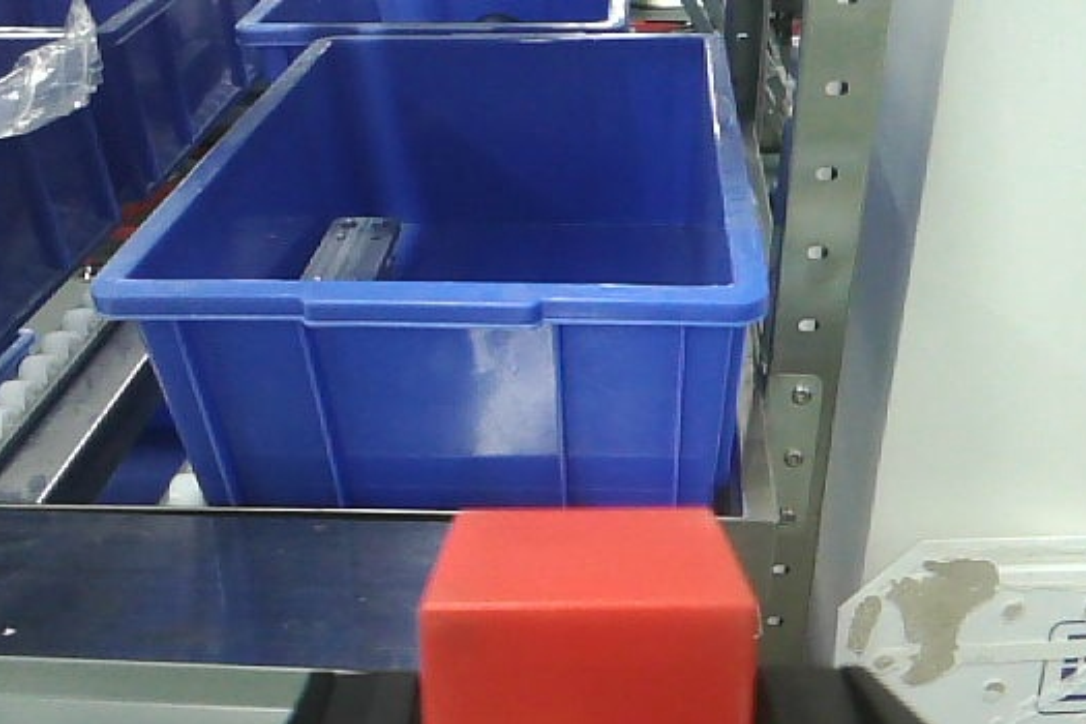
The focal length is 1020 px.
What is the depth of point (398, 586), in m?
0.532
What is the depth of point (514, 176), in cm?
94.1
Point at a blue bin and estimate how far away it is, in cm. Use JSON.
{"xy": [540, 350], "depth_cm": 54.5}
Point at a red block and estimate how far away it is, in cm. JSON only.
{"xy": [588, 636], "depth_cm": 10.2}
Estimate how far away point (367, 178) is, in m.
0.942
